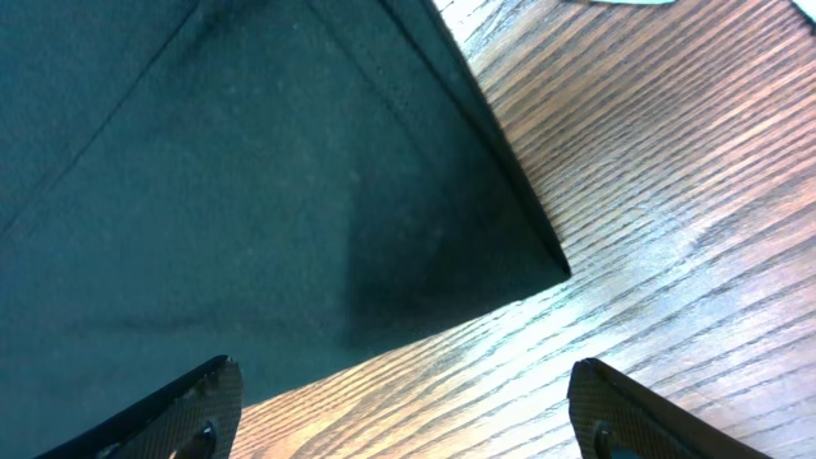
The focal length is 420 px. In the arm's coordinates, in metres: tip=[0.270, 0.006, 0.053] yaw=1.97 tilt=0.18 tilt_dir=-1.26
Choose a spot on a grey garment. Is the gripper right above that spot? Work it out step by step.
Grey garment: at (270, 218)
Going straight down, the gripper lands at: (435, 255)
Gap right in the picture ≈ -0.064 m
Gap up in the picture ≈ 0.010 m
Picture right, in the arm's axes = (cos(yaw), sin(yaw)) = (cos(1.97), sin(1.97)) = (-0.389, 0.921)
Picture up, in the arm's axes = (-sin(yaw), cos(yaw)) = (-0.921, -0.389)
Move = gap right · picture right + gap up · picture up = -0.064 · (-0.389, 0.921) + 0.010 · (-0.921, -0.389) = (0.016, -0.063) m
Target = tip + move = (0.270, 0.006) + (0.016, -0.063) = (0.286, -0.057) m
Length of the move = √(0.016² + (-0.063)²) = 0.065 m
Lined up (within 0.02 m)? 0.065 ≥ 0.02, so no
